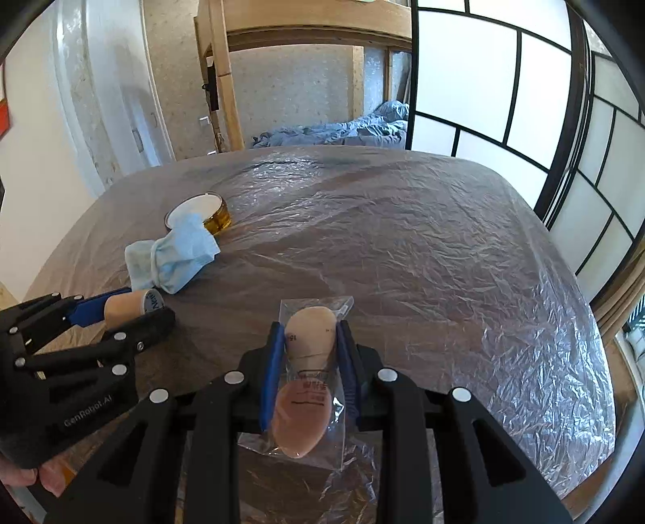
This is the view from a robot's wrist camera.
How far away does point column 306, row 118 sit from the point where this was shot?

Around 2.303 m.

Tell me the depth offset from point column 238, row 377 to point column 132, row 306.

Around 0.048 m.

Hey, which is nearer the camera, point column 410, row 128 or point column 417, row 252?

Point column 417, row 252.

Which lies at the greater depth: point column 467, row 367 or point column 166, row 256?

Point column 166, row 256.

